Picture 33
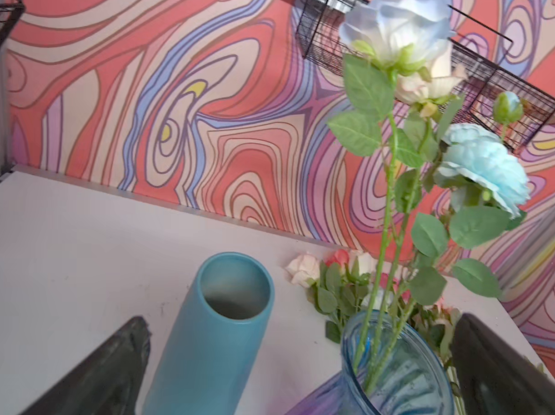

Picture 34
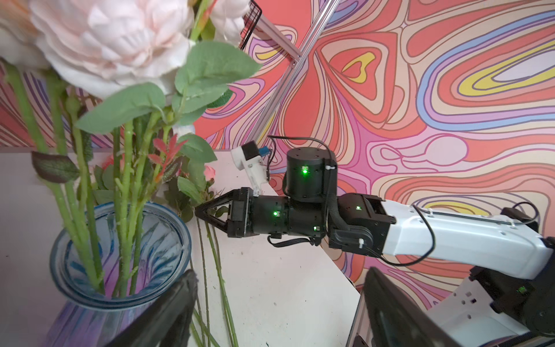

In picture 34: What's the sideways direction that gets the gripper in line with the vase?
left
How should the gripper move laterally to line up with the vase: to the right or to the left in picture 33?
right
